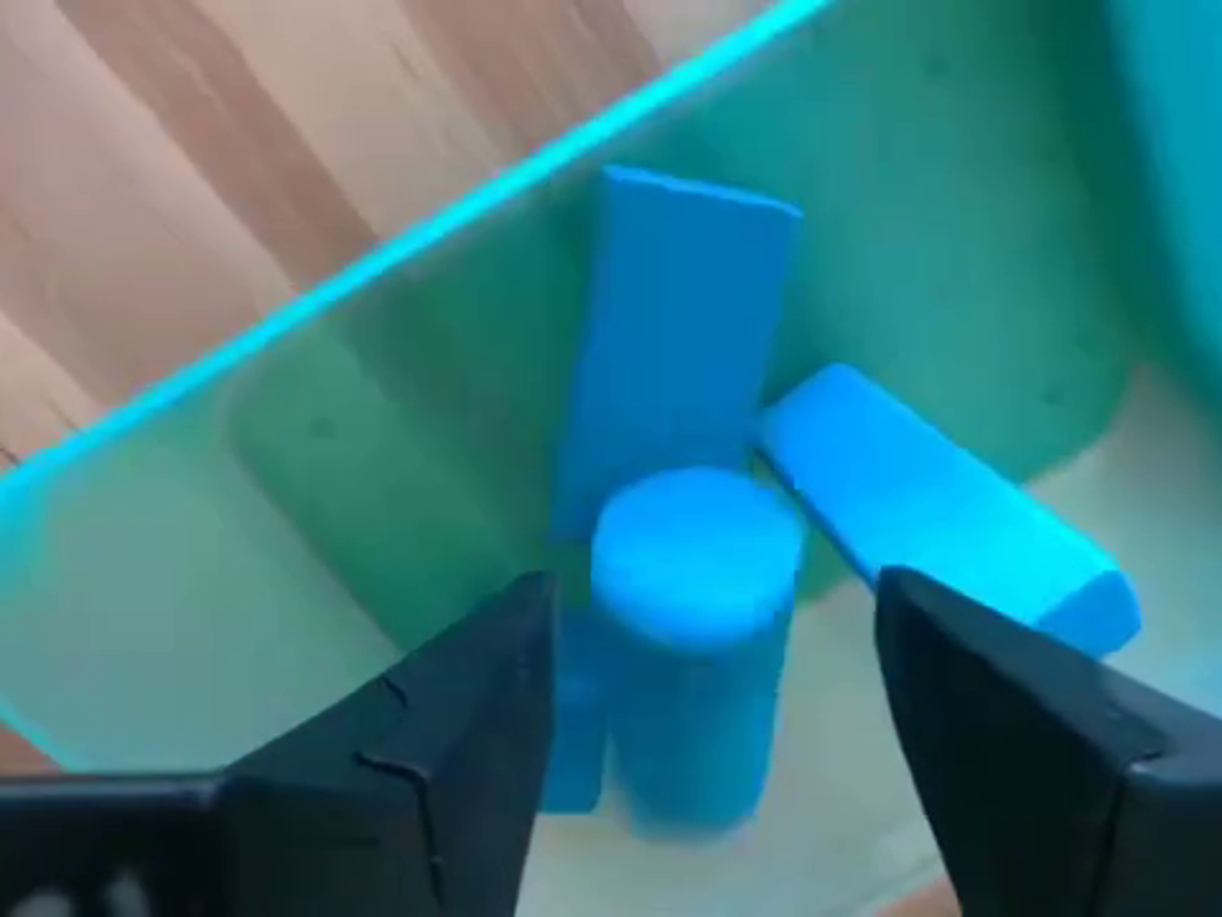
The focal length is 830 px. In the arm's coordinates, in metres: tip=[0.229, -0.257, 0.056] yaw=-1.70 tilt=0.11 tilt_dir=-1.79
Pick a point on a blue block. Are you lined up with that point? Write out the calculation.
Blue block: pixel (691, 625)
Spot straight below the gripper: (716, 583)
Gap right in the image ~ -0.004 m
Gap up in the image ~ -0.006 m
Image right, in the arm's axes = (cos(yaw), sin(yaw)) = (cos(-1.70), sin(-1.70)) = (-0.129, -0.992)
Image up, in the arm's axes = (-sin(yaw), cos(yaw)) = (0.992, -0.129)
Move = gap right * image right + gap up * image up = -0.004 * (-0.129, -0.992) + (-0.006) * (0.992, -0.129) = (-0.005, 0.005) m
New position = tip + move = (0.229, -0.257) + (-0.005, 0.005) = (0.224, -0.252) m
Length of the move = sqrt((-0.005)**2 + 0.005**2) = 0.007 m
Lined up (within 0.02 m)? 0.007 < 0.02, so yes
